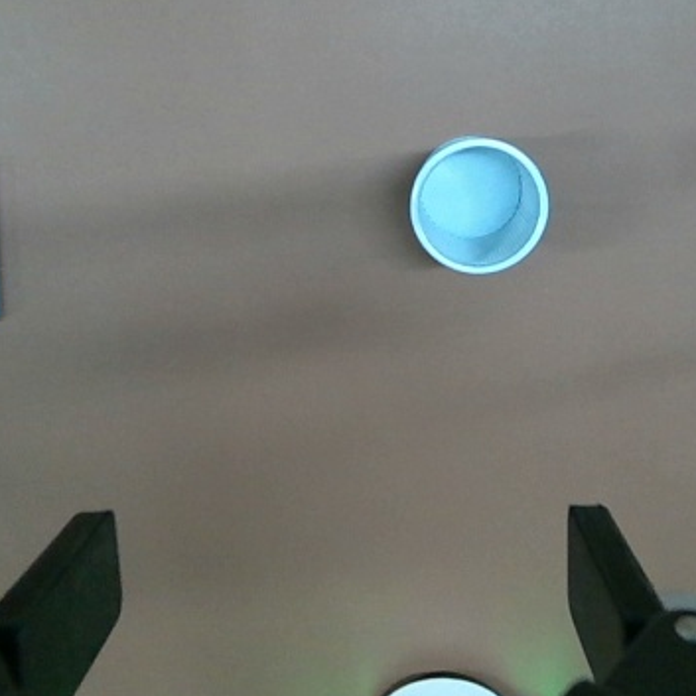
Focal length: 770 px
> How much more must the gripper move forward for its fingers to be level with the blue cup in cm? Digits only.
43.3
> Is the target, the blue cup, left or right of where the fingers are?
right
